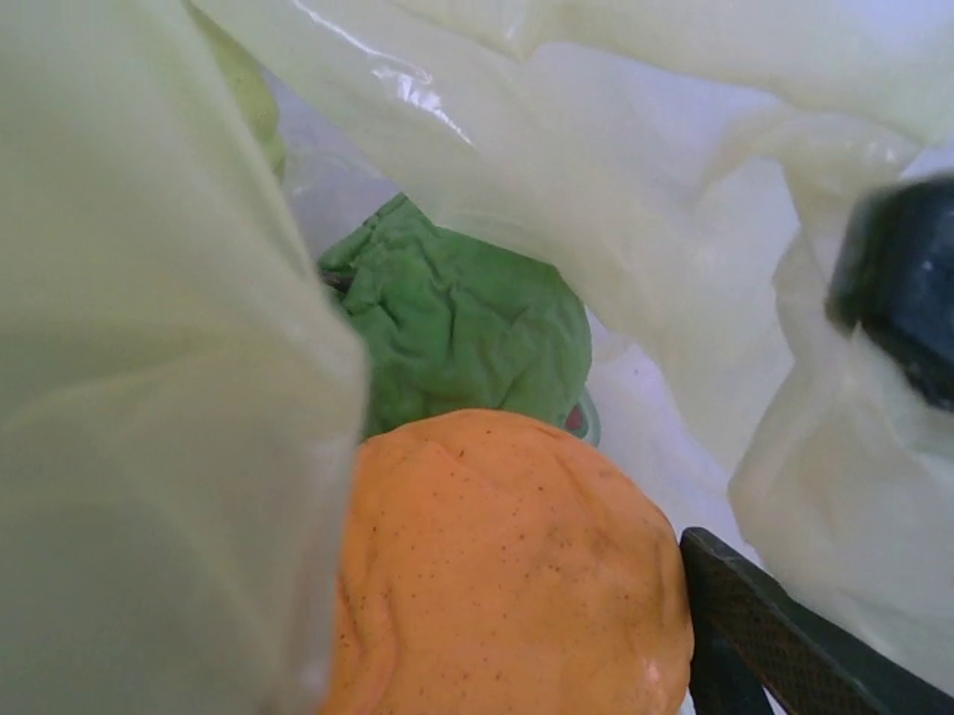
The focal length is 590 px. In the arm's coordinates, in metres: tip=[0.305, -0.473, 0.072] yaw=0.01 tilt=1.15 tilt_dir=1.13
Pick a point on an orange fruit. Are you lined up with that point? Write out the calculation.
Orange fruit: at (507, 574)
Going straight down, the gripper lands at: (483, 561)
Offset right in the picture ≈ -0.008 m (measured in the arm's xy plane; from this camera angle, the point appears right of the landing spot)
Offset up in the picture ≈ -0.004 m
Picture right, in the arm's axes = (cos(yaw), sin(yaw)) = (cos(0.01), sin(0.01)) = (1.000, 0.010)
Picture up, in the arm's axes = (-sin(yaw), cos(yaw)) = (-0.010, 1.000)
Move = offset right × picture right + offset up × picture up = -0.008 × (1.000, 0.010) + (-0.004) × (-0.010, 1.000) = (-0.008, -0.004) m
New position = tip + move = (0.305, -0.473) + (-0.008, -0.004) = (0.297, -0.477) m
Distance to move = √((-0.008)² + (-0.004)²) = 0.009 m
Lined up (within 0.02 m)? 0.009 < 0.02, so yes
